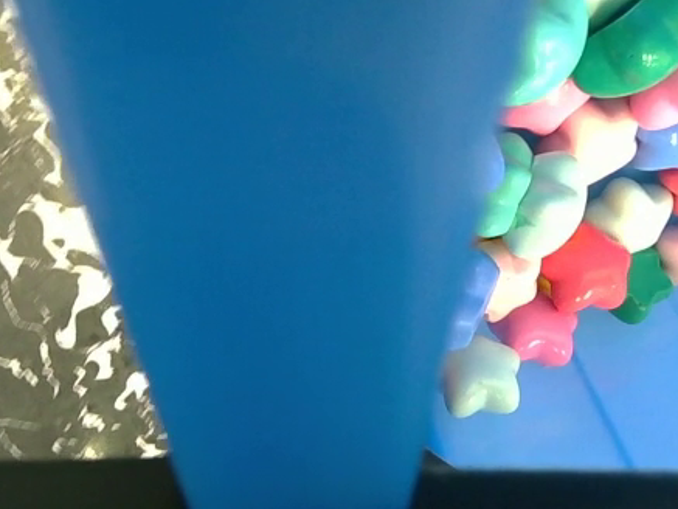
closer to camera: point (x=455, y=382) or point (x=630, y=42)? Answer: The nearer one is point (x=630, y=42).
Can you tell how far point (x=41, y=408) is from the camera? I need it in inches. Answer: 8.6in, roughly.
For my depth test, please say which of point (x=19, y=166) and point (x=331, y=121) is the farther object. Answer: My answer is point (x=19, y=166).
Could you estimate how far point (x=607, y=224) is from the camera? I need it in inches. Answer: Around 6.3in.
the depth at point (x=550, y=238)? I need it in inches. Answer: That's 5.7in.
